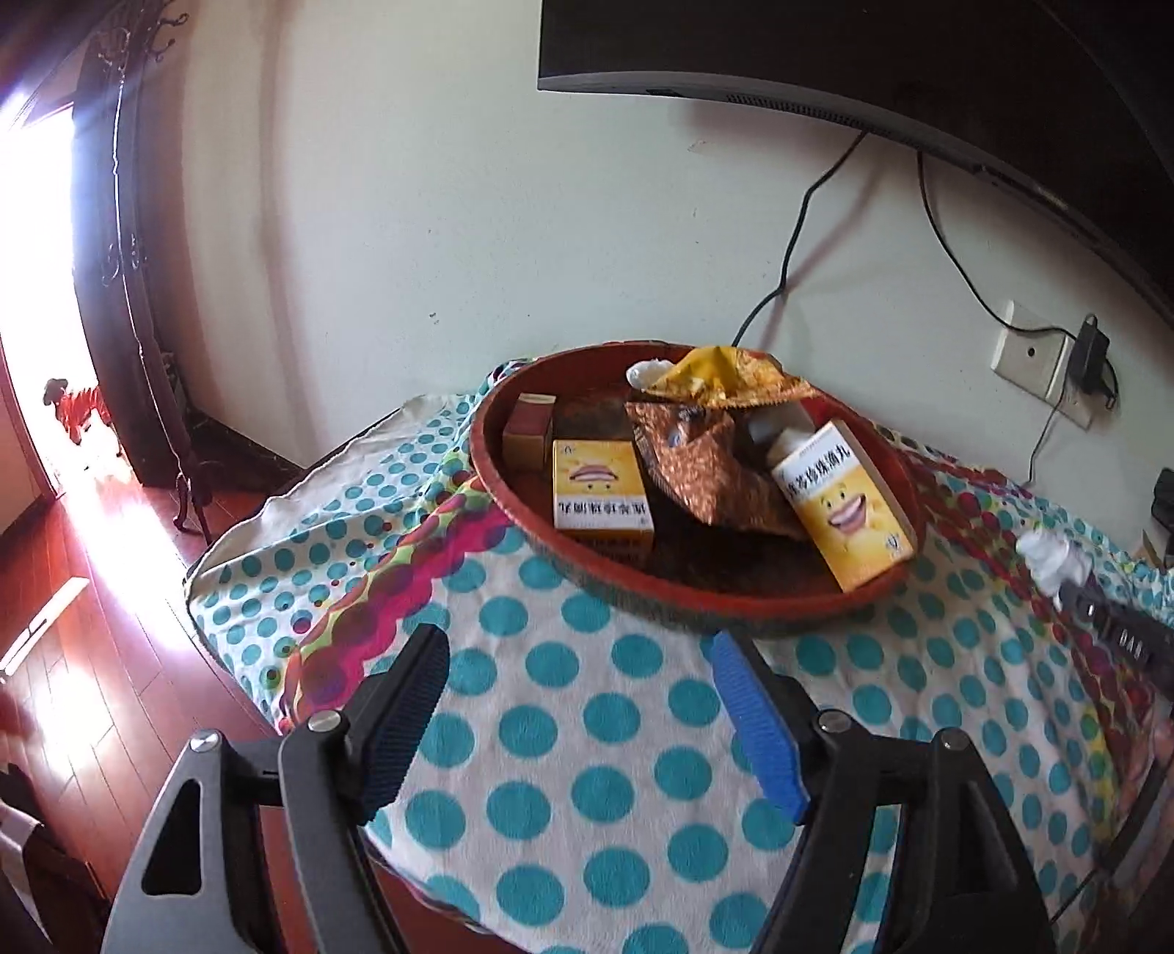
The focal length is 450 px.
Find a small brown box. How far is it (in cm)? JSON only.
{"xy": [532, 419], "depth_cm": 30.9}
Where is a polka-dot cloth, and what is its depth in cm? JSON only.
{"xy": [580, 800], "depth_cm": 15.0}
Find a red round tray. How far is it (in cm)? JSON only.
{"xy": [682, 591], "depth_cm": 18.6}
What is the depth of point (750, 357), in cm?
30.8
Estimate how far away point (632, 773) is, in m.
0.160
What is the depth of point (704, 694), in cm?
18.8
